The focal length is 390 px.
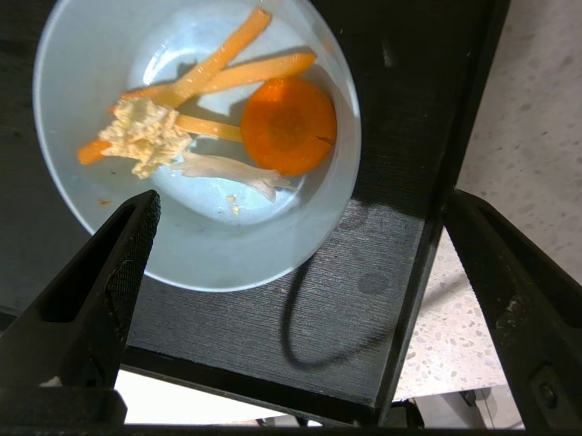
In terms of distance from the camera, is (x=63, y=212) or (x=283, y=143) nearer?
(x=283, y=143)

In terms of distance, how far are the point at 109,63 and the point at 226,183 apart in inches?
2.66

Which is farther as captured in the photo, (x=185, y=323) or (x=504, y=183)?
(x=185, y=323)

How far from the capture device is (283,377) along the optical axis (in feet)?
0.706

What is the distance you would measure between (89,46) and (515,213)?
0.599ft

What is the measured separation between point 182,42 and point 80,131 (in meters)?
0.055

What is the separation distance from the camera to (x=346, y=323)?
0.195 meters

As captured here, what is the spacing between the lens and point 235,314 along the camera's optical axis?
20.5 cm

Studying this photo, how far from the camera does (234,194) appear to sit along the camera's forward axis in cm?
17.7

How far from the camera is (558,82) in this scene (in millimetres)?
146

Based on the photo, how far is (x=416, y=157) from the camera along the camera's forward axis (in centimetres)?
16.0

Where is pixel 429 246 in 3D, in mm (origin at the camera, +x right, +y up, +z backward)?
(59, -12, -168)

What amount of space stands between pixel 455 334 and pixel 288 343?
83mm

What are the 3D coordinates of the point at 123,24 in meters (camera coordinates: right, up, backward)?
(-0.064, 0.075, -0.146)

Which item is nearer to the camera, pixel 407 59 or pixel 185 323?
pixel 407 59

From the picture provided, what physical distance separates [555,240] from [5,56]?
25.8cm

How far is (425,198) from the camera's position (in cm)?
16.6

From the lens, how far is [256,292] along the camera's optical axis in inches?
7.80

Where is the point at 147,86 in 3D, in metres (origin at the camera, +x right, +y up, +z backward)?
(-0.062, 0.057, -0.165)

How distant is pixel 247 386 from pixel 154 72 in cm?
16.8

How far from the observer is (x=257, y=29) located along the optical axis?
0.486 feet
